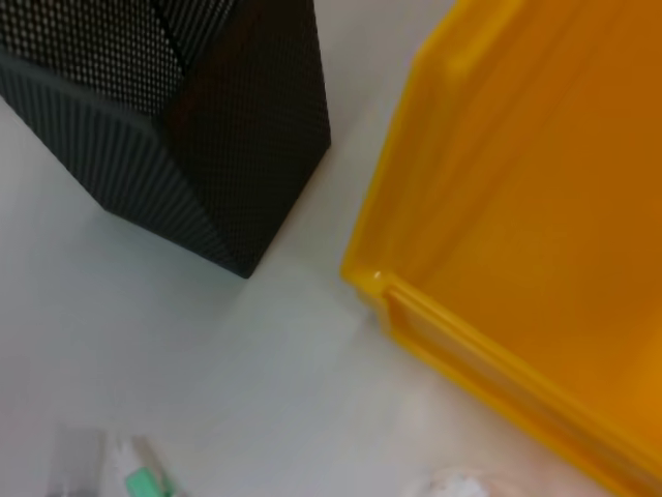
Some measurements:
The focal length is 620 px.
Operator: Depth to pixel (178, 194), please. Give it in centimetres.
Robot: 18.7
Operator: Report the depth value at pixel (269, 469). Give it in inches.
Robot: 8.6
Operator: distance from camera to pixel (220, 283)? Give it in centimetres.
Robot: 24.8
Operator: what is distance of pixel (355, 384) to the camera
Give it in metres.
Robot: 0.229
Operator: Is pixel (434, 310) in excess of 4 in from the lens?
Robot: Yes.
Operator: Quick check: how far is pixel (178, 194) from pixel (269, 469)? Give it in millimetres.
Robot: 101
